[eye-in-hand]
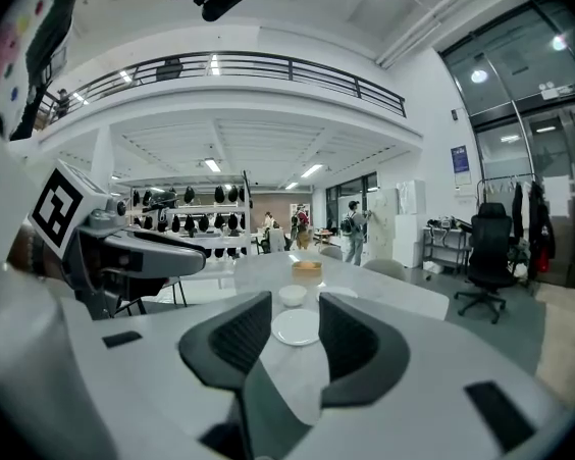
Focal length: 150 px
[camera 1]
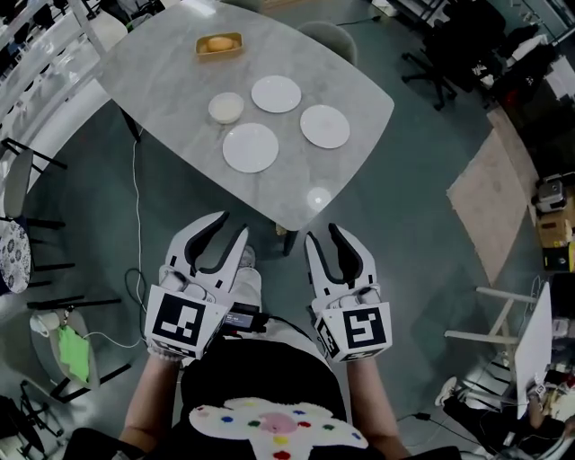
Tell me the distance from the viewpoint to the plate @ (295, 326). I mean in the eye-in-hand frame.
0.41 m

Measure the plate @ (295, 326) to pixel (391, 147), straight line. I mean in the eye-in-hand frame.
4.05 m

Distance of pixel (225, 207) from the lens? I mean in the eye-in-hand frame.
1.61 m

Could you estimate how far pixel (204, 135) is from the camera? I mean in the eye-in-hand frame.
2.30 m

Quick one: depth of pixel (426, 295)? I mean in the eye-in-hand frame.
0.44 m

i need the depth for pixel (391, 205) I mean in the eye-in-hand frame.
2.74 m

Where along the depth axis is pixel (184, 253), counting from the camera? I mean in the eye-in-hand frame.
0.14 m

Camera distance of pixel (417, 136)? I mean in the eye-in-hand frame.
2.10 m

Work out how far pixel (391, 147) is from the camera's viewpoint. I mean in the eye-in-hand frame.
2.84 m

